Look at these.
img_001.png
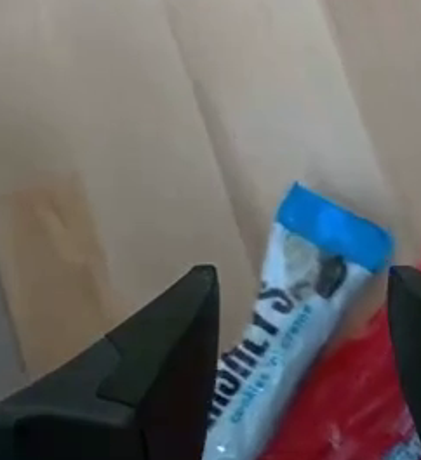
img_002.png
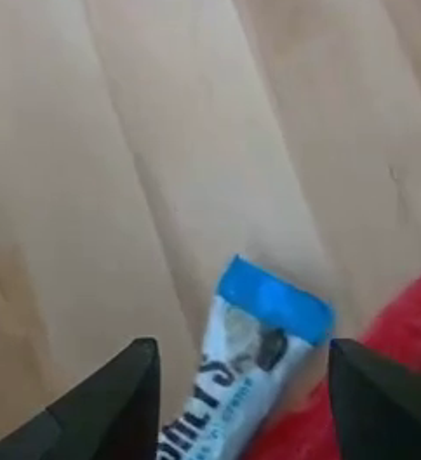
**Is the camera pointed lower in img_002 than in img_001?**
No

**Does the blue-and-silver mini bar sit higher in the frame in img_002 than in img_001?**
No

